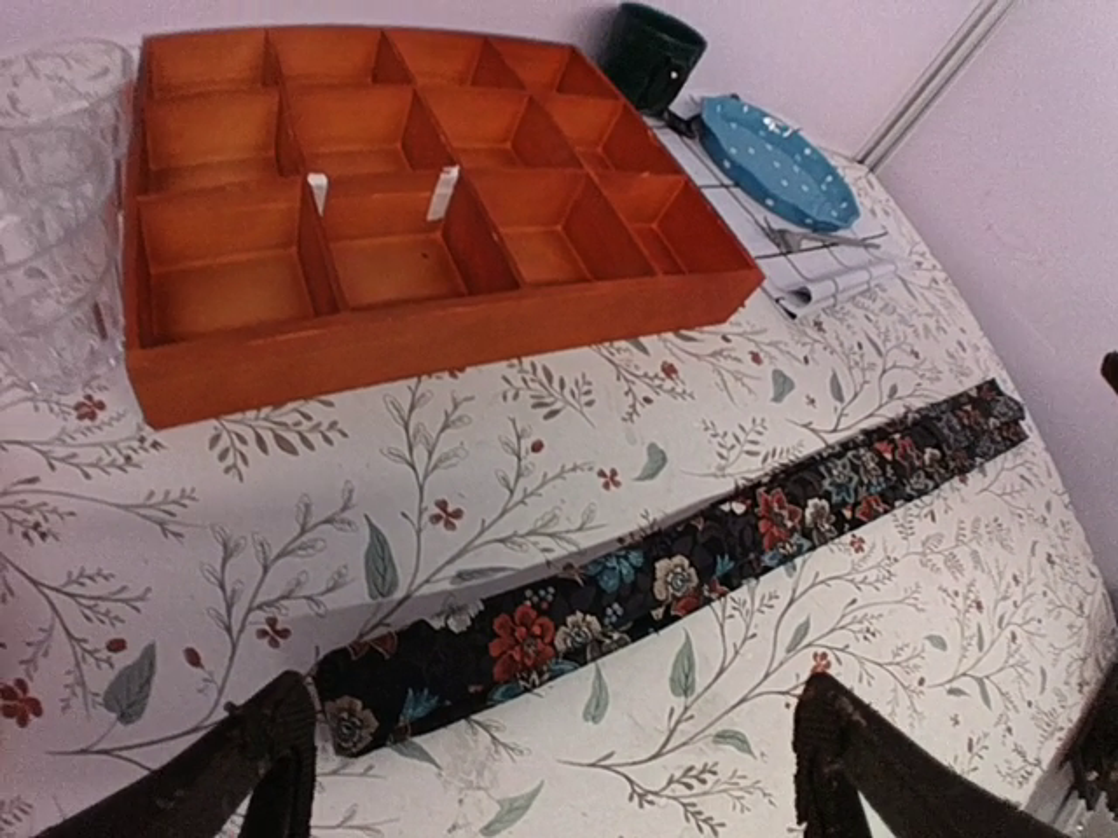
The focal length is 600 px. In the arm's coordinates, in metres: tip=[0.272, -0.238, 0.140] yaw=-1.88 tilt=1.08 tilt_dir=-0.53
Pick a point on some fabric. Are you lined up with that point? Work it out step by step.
Fabric: at (397, 685)
Where the gripper would land if lowered straight down: (424, 735)
Offset right in the image ~ -0.012 m
Offset up in the image ~ 0.017 m
Image right, in the arm's axes = (cos(yaw), sin(yaw)) = (cos(-1.88), sin(-1.88)) = (-0.304, -0.953)
Image up, in the arm's axes = (-sin(yaw), cos(yaw)) = (0.953, -0.304)
Move = offset right * image right + offset up * image up = -0.012 * (-0.304, -0.953) + 0.017 * (0.953, -0.304) = (0.020, 0.006) m
Goal = tip + move = (0.272, -0.238) + (0.020, 0.006) = (0.292, -0.232) m
Distance to move = sqrt(0.020**2 + 0.006**2) = 0.021 m
Lined up (within 0.02 m)? 0.021 >= 0.02, so no
